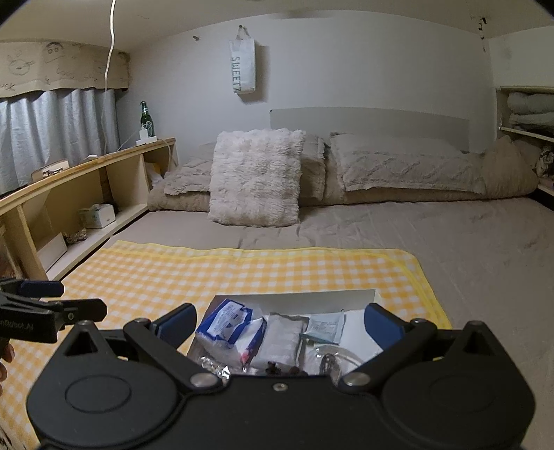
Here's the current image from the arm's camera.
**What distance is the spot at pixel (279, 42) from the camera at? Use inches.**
44.2 in

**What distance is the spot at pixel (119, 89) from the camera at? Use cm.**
124.3 cm

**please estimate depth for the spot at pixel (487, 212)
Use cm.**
81.5 cm

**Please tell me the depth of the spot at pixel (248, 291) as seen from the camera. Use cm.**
57.8 cm

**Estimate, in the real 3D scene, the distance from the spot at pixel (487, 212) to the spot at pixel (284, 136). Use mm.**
888 mm

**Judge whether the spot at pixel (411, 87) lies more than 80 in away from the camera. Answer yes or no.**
no

